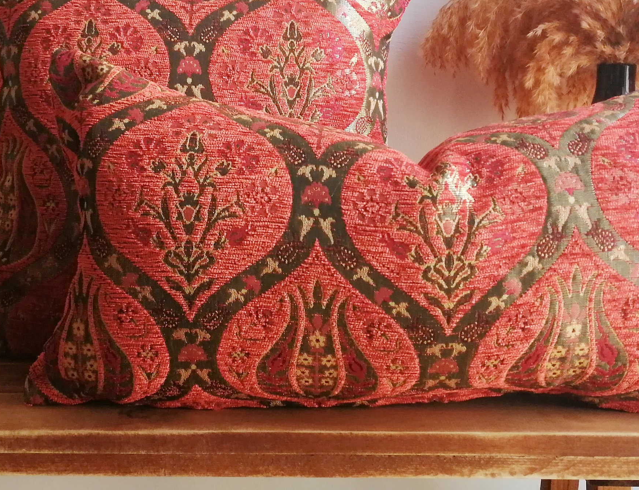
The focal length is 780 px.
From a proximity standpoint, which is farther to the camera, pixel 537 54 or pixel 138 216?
pixel 537 54

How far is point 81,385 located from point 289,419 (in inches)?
7.7

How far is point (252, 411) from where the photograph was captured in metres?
0.76

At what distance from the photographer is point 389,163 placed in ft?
2.32

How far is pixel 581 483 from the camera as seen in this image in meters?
1.34

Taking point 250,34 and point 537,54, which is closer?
point 250,34

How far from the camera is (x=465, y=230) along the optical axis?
69cm

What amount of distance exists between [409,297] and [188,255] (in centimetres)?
20

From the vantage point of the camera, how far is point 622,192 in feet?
2.31

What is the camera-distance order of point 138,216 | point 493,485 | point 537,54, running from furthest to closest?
point 493,485 → point 537,54 → point 138,216

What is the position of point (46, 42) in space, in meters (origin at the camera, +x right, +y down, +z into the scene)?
(-0.30, -0.22, 0.86)

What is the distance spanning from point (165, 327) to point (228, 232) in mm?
100

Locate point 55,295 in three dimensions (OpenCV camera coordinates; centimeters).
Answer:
(-30, 6, 89)

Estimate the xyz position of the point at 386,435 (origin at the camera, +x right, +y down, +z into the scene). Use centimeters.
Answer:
(6, 17, 72)

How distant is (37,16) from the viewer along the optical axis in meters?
0.86

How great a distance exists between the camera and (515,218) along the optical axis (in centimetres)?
70

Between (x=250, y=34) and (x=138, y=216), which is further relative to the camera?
(x=250, y=34)

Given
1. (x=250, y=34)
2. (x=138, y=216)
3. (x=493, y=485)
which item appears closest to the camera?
(x=138, y=216)

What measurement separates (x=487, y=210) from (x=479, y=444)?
0.21 meters

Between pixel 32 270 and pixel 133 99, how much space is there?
282 mm

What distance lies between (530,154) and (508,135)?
0.03 m

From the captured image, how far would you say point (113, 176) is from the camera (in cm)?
69

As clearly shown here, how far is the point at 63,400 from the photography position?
766mm
